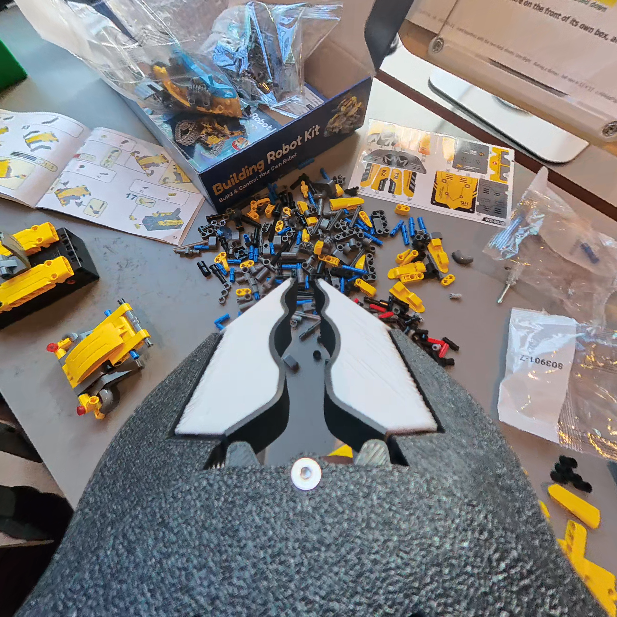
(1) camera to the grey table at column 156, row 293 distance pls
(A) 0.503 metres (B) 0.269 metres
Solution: B
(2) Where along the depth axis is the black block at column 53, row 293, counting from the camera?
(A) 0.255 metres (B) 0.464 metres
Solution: A
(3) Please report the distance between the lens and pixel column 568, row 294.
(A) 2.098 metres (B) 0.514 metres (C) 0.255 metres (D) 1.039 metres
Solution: C
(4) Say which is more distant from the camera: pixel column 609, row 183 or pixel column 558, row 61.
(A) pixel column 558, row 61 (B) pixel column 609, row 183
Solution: B
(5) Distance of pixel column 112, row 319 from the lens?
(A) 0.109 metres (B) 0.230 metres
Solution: B
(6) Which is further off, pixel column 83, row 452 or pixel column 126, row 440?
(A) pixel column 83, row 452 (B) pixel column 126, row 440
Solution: A
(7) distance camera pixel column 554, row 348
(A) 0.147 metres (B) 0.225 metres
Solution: B
